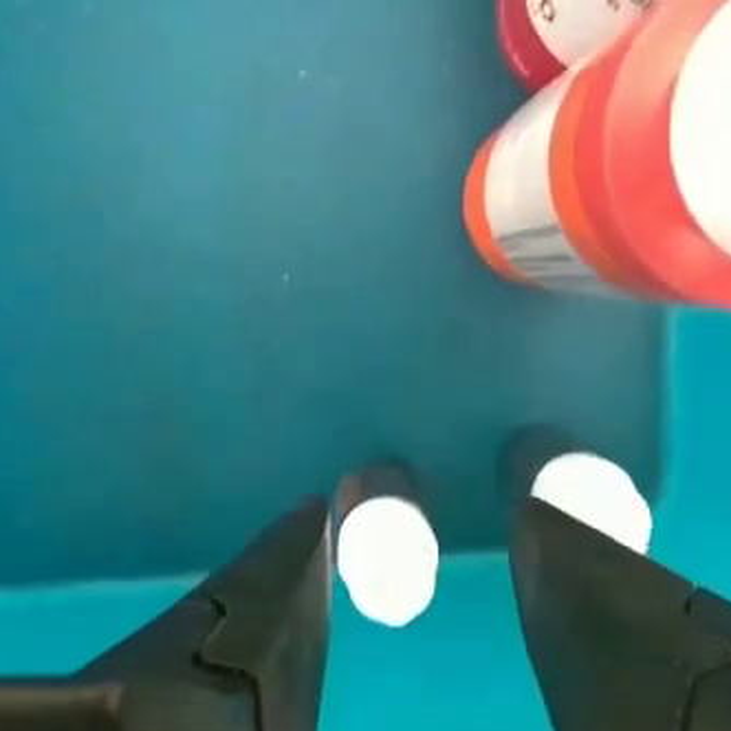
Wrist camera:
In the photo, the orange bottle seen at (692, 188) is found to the right of the gripper.
